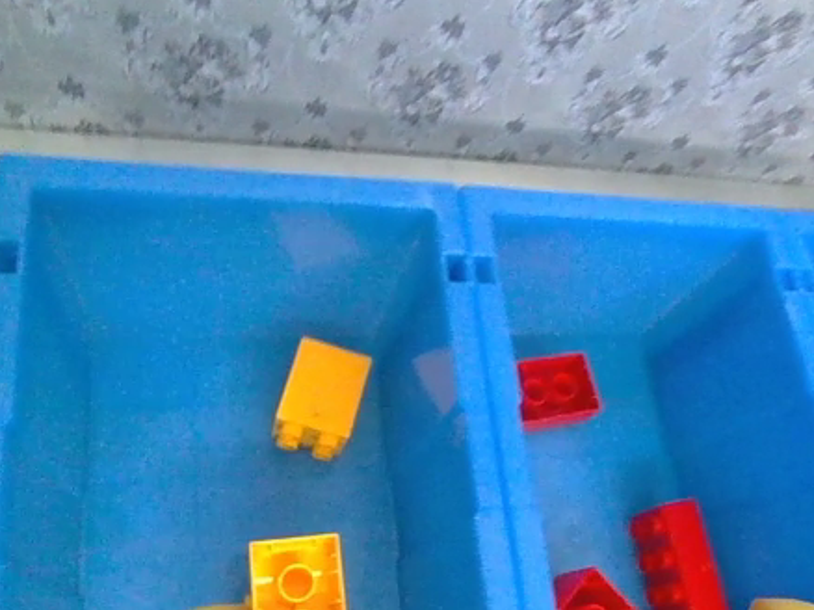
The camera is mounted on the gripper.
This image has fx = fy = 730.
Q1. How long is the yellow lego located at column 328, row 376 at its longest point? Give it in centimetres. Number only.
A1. 4.5

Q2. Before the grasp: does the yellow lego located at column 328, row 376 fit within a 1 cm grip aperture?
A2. Nope.

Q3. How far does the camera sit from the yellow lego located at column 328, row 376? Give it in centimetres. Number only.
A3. 31.4

